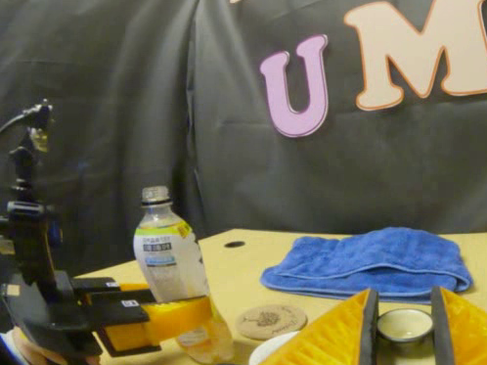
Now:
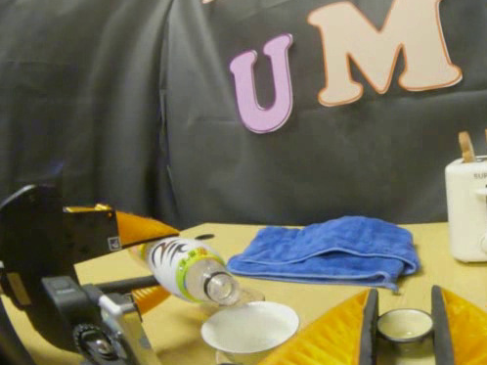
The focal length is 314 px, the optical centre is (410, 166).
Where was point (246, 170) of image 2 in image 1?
[279, 176]
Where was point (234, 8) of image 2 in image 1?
[263, 8]
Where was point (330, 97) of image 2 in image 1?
[368, 101]
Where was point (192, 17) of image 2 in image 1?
[219, 17]
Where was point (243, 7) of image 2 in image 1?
[273, 7]
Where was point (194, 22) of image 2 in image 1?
[221, 22]
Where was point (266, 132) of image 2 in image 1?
[300, 136]
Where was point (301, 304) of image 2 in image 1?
hidden
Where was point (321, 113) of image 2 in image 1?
[358, 117]
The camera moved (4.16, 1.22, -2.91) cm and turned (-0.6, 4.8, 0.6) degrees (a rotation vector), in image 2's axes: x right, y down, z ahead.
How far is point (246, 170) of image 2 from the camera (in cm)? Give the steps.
In image 1: (279, 176)
Lens distortion: too large to triangulate
Depth by eye: about 94.1 cm
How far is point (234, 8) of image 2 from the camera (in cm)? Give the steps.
In image 1: (263, 8)
Lens distortion: too large to triangulate
Depth by eye: about 91.9 cm
